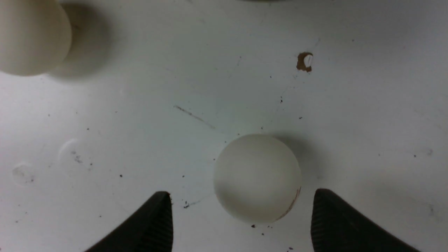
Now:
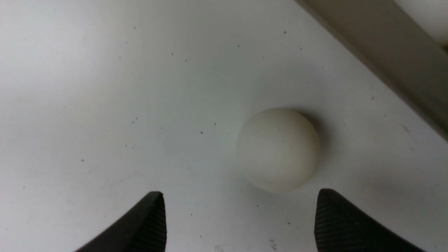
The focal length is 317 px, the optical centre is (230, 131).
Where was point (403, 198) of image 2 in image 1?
[207, 78]
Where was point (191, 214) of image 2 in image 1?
out of view
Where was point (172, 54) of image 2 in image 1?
out of view
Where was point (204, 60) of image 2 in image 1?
out of view
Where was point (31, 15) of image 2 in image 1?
out of view
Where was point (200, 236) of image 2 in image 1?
out of view
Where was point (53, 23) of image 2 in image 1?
out of view
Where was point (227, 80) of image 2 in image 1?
out of view
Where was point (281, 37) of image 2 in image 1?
out of view
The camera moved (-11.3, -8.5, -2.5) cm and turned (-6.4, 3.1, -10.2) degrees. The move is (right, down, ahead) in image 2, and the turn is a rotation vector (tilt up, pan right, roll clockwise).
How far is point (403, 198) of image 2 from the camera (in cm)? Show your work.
In image 1: (207, 78)
Lens distortion: small
With the camera's turn undone = (207, 78) rotated by (6.4, -3.1, 10.2) degrees = (202, 36)
Disparity in x = 202 − 403 = -201 px
Pixels from centre = 202 − 230 = -28 px
Depth = (focal length × move right − pixels from centre × move ahead) / disparity = (317 × (-11.3) − (-28) × (-2.5)) / (-201) = (-3582.1 − 70) / (-201) = -3652.1 / (-201) = 18.2 cm
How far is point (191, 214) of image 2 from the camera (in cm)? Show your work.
In image 1: out of view, so can't triangulate
Estimated depth ≈ 17.7 cm
